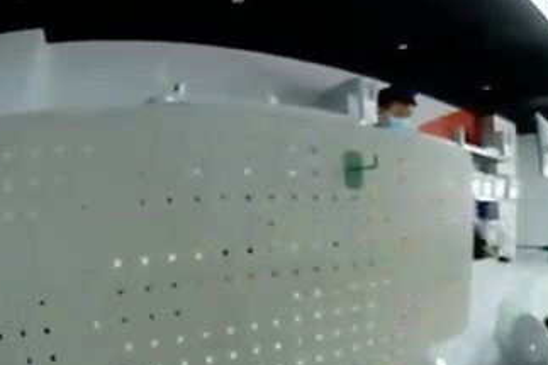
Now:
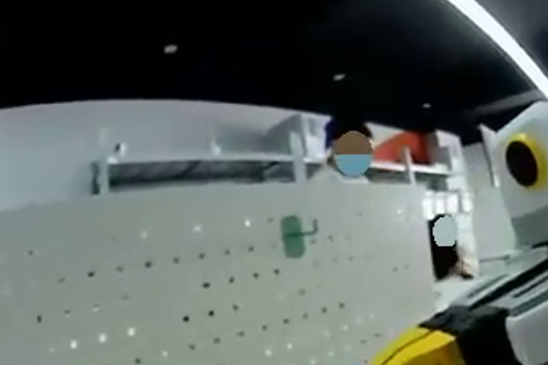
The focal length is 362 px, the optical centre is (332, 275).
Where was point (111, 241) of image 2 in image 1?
[193, 145]
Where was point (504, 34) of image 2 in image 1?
out of view
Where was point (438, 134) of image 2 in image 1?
[495, 119]
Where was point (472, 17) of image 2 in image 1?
[540, 7]
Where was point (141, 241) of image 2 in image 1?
[220, 149]
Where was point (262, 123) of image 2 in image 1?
[320, 83]
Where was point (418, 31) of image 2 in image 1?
[485, 13]
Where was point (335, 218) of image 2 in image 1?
[392, 160]
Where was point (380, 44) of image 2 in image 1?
[446, 21]
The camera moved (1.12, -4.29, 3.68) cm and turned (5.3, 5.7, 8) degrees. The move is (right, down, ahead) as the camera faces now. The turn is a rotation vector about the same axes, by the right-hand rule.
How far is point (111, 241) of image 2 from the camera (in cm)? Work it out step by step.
Same point in image 1: (193, 145)
Lens distortion: too large to triangulate
Depth ≈ 25.5 cm
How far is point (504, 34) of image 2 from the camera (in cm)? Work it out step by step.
Same point in image 1: out of view, so can't triangulate
Depth ≈ 223.1 cm
